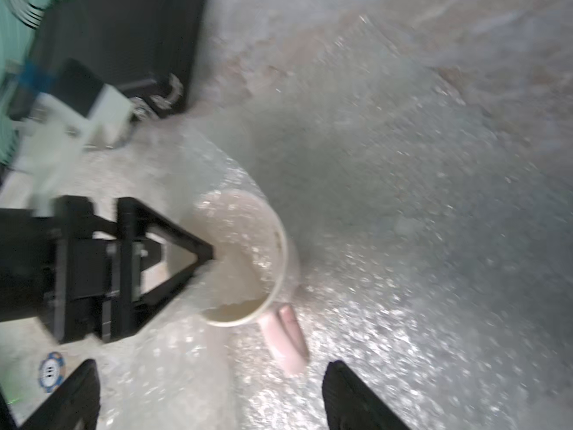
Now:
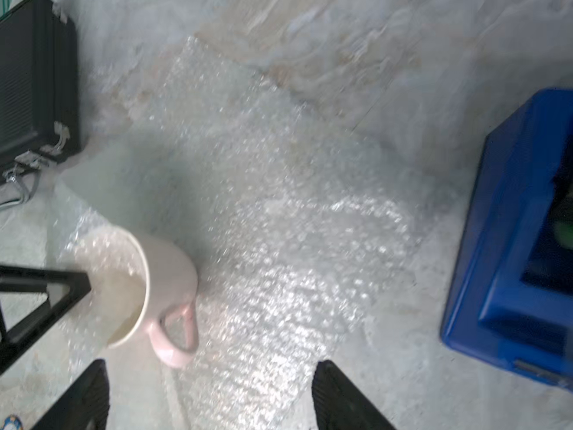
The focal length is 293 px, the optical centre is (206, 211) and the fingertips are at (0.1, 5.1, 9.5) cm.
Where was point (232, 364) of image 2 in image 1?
[312, 393]
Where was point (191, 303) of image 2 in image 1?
[290, 307]
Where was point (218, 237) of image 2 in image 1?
[334, 247]
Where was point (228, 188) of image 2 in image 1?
[354, 191]
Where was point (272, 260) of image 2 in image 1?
[400, 299]
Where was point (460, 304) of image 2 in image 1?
out of view
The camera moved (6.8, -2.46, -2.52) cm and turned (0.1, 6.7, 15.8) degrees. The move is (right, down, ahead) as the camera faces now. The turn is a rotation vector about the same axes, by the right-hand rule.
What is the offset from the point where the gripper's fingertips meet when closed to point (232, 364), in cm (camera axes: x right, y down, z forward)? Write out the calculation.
In image 1: (312, 393)
Lens distortion: small
Corrected for the turn = (312, 393) rotated by (-0.1, -6.7, -15.8) degrees = (318, 356)
Disparity in x = 318 - 232 = 86 px
Pixels from centre = 318 - 206 = 112 px
Depth = (focal length * move right - pixels from centre * move ahead) / disparity = (293 * 6.8 - 112 * (-2.52)) / 86 = (1992.4 - (-282.24)) / 86 = 2274.64 / 86 = 26.4 cm
Right of the camera ~ 2.4 cm
Down from the camera ~ 12.9 cm
From the fingertips = (right, down, depth) - fingertips = (2.4, 12.9, 26.4) - (0.1, 5.1, 9.5) = (2.3, 7.8, 16.9) cm
Would the fingertips close on that exact spot? no
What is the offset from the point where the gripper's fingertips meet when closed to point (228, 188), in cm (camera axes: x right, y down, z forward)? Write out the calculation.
In image 1: (354, 191)
Lens distortion: small
Corrected for the turn = (354, 191) rotated by (-0.1, -6.7, -15.8) degrees = (303, 159)
Disparity in x = 303 - 228 = 75 px
Pixels from centre = 303 - 206 = 97 px
Depth = (focal length * move right - pixels from centre * move ahead) / disparity = (293 * 6.8 - 97 * (-2.52)) / 75 = (1992.4 - (-244.44)) / 75 = 2236.84 / 75 = 29.8 cm
Right of the camera = (x - centre x) * depth / focal length = (228 - 206) * 29.8 / 293 = 2.2 cm
Down from the camera = (y - centre y) * depth / focal length = (188 - 211) * 29.8 / 293 = -2.3 cm
From the fingertips = (right, down, depth) - fingertips = (2.2, -2.3, 29.8) - (0.1, 5.1, 9.5) = (2.1, -7.4, 20.3) cm
Would the fingertips close on that exact spot? no
